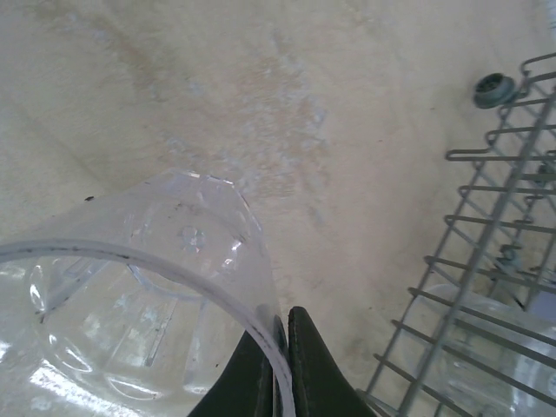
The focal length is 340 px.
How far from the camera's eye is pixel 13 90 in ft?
0.543

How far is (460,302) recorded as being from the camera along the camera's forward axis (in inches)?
9.04

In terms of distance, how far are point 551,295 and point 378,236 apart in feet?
0.685

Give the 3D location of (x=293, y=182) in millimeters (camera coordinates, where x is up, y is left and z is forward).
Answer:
(18, -14, 250)

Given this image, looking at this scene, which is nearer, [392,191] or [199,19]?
[199,19]

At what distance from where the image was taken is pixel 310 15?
9.63 inches

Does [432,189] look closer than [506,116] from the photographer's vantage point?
Yes

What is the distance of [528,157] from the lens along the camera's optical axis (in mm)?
252

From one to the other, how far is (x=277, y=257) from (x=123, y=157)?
0.123 m

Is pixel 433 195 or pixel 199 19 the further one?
pixel 433 195

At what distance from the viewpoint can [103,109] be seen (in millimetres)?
185

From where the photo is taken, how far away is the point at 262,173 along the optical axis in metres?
0.237

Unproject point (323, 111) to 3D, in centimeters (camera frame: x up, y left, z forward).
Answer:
(7.2, -3.7, 25.8)

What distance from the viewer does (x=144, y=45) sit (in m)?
0.193

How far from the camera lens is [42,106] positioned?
0.563 feet

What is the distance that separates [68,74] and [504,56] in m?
0.422

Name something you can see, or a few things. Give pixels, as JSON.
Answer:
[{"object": "clear cup", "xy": [130, 287]}, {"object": "dish rack", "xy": [486, 252]}]

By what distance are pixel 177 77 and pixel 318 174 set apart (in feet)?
0.395
